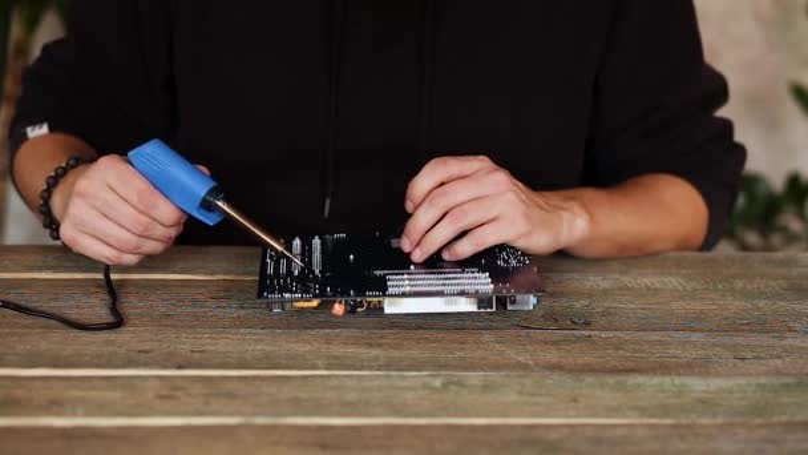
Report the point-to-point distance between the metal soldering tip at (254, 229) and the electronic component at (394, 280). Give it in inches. 5in
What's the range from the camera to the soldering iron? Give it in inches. 44in
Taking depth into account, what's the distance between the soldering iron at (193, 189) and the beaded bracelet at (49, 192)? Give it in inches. 9in
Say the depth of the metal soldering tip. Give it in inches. 45in
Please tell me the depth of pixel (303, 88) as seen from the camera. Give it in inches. 55in
